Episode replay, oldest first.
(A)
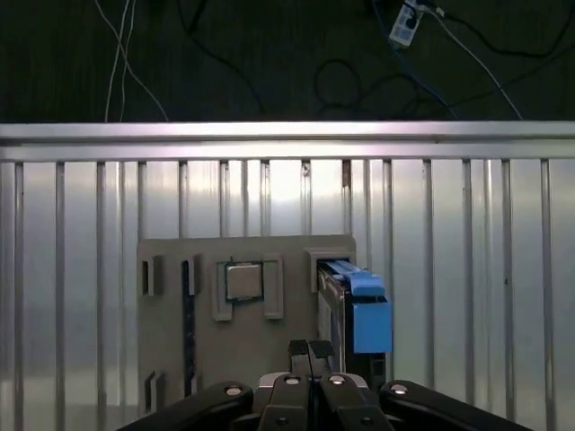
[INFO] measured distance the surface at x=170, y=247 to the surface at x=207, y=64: 1032 millimetres
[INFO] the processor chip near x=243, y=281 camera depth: 327 millimetres
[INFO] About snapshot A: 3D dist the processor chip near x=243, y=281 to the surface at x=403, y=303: 158 millimetres
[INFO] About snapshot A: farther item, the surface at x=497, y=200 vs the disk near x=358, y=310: the surface at x=497, y=200
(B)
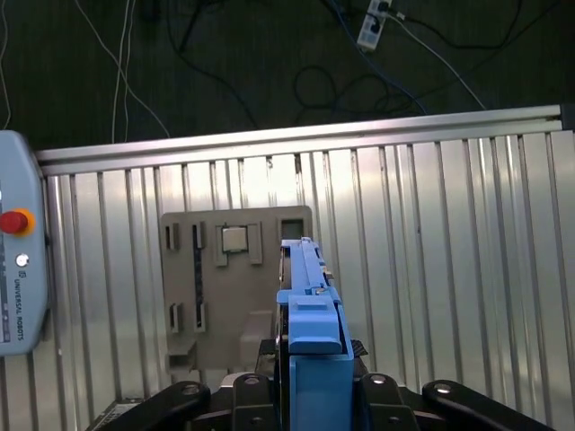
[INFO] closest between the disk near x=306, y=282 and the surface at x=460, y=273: the disk near x=306, y=282
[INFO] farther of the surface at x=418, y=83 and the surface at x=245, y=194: the surface at x=418, y=83
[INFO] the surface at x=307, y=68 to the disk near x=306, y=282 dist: 1328 millimetres
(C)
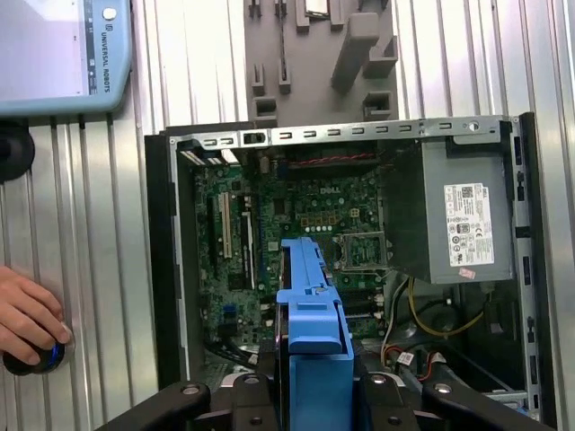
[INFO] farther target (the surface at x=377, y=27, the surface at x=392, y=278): the surface at x=392, y=278
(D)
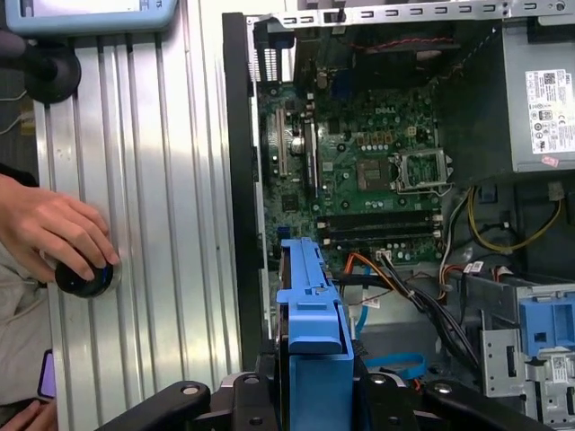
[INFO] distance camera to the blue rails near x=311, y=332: 120 millimetres
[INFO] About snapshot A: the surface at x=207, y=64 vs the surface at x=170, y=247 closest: the surface at x=170, y=247
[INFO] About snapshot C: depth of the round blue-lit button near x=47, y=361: 451 millimetres
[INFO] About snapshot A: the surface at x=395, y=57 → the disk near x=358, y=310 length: 1226 millimetres
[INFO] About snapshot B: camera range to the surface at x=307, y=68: 1352 millimetres
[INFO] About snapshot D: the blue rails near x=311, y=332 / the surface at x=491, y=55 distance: 358 millimetres
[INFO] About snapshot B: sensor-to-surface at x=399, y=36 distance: 1356 millimetres
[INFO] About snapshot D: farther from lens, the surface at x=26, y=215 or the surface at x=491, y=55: the surface at x=26, y=215
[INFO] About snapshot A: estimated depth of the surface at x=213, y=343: 334 millimetres
